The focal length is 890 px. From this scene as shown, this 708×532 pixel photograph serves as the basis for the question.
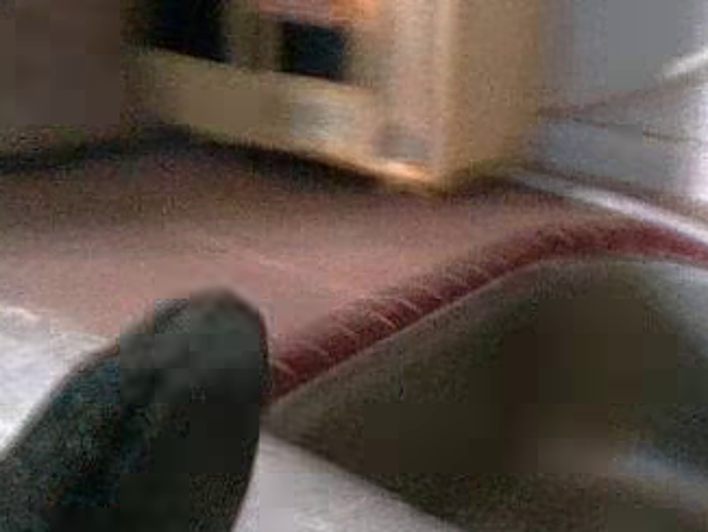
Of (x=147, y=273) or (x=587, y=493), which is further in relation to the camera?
(x=587, y=493)

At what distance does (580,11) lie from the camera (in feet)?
1.826

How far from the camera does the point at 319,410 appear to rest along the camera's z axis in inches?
13.23

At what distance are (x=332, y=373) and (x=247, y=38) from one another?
0.246 m

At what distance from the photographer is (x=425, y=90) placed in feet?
1.506

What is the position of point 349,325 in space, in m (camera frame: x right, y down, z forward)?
(-0.001, 0.025, 0.358)

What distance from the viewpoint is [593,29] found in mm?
553

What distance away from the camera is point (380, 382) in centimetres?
36.7

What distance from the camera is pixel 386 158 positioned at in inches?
18.84

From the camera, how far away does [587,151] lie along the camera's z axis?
0.573 meters

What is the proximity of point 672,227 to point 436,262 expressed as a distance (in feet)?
0.498

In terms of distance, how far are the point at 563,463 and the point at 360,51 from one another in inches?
10.05

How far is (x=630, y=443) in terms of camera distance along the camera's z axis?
48.6cm

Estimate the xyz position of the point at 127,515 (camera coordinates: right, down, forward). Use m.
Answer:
(-0.017, 0.019, 0.067)

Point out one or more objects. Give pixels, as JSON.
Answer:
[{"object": "sink", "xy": [489, 408]}]

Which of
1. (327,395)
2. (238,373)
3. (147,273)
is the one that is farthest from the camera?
(147,273)

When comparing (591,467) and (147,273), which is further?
(591,467)

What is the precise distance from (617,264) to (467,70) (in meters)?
0.137
